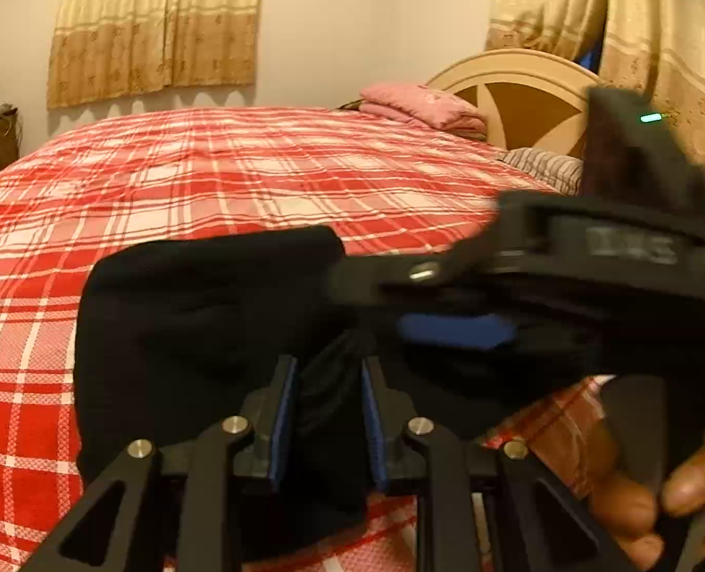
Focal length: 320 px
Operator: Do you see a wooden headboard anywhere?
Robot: Yes
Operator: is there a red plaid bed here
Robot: Yes
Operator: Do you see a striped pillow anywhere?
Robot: Yes
